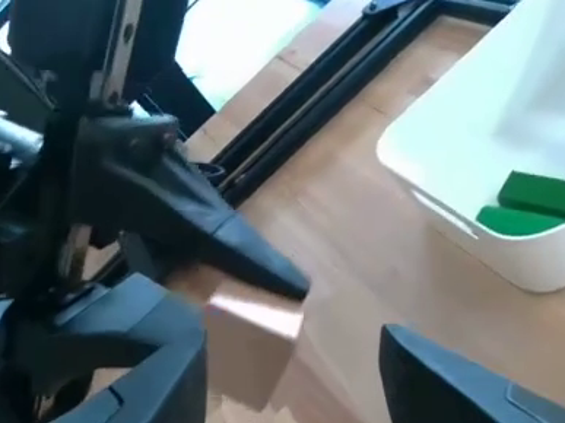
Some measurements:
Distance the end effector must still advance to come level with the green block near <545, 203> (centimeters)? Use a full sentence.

Depth-wise, along the approach, the green block near <545, 203> lies in front of the fingers by 20.7 cm.

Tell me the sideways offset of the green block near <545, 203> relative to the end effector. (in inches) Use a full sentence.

The horizontal offset in the image from the tool tip to the green block near <545, 203> is 7.0 in to the right.

